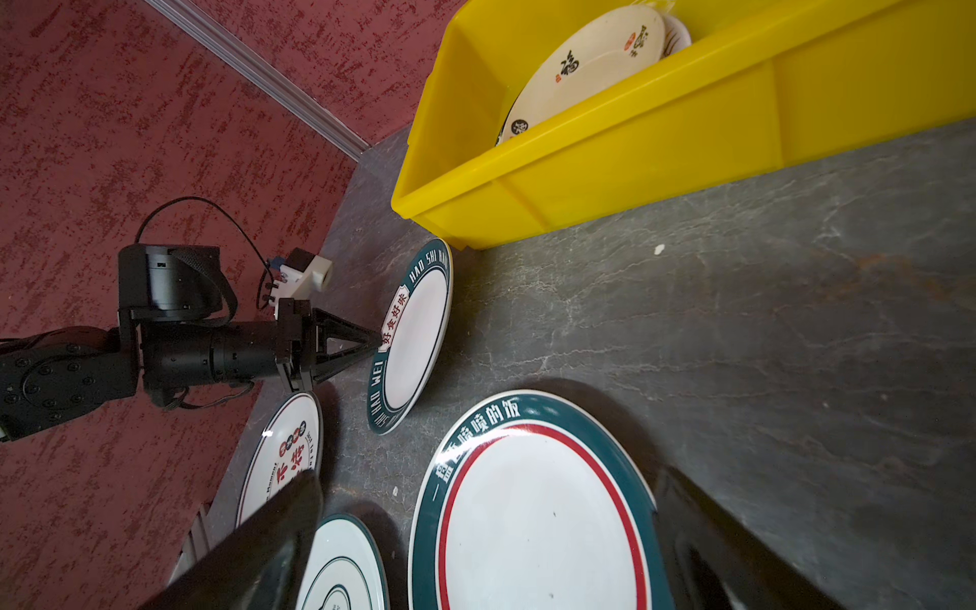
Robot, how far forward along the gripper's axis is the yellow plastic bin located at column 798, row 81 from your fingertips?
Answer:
11.3 cm or so.
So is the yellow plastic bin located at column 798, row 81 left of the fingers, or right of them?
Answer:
From what I can see, right.
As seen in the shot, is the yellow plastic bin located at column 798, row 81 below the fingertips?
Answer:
No.
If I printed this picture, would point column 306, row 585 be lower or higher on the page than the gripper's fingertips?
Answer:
Point column 306, row 585 is lower in the picture.
